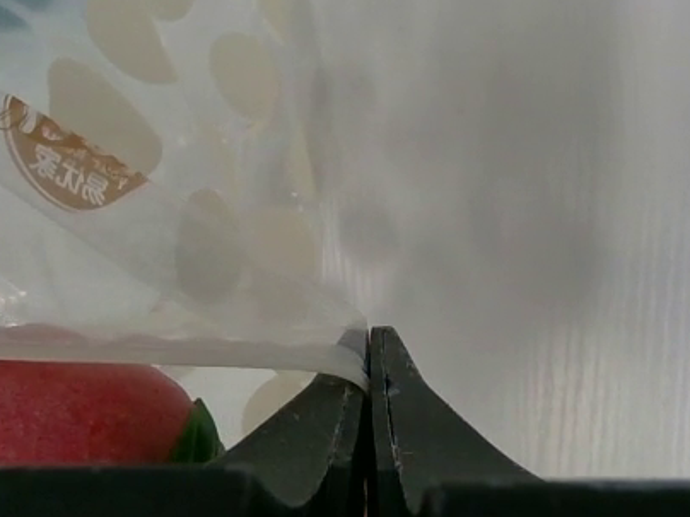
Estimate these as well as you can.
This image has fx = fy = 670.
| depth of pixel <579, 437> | 246 mm. |
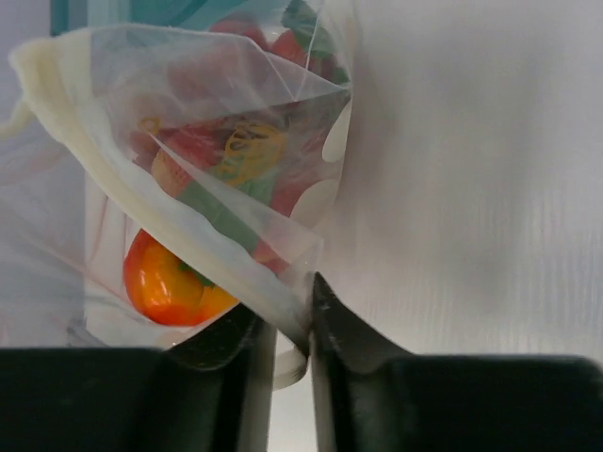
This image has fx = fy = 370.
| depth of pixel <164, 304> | 116 mm. |
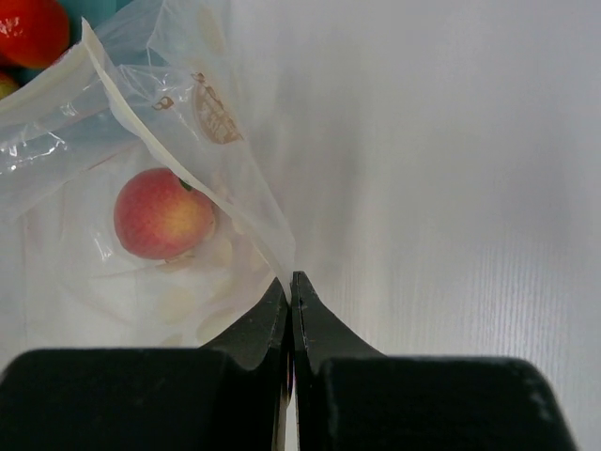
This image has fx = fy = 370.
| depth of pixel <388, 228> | 292 mm. |
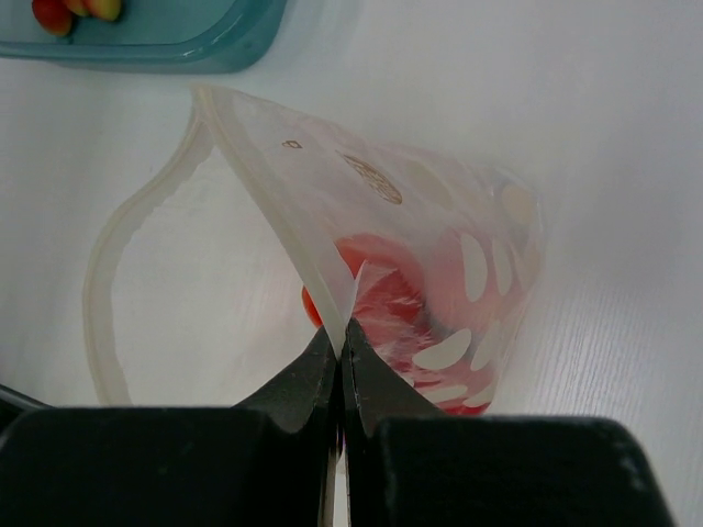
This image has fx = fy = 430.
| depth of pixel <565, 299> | 318 mm. |
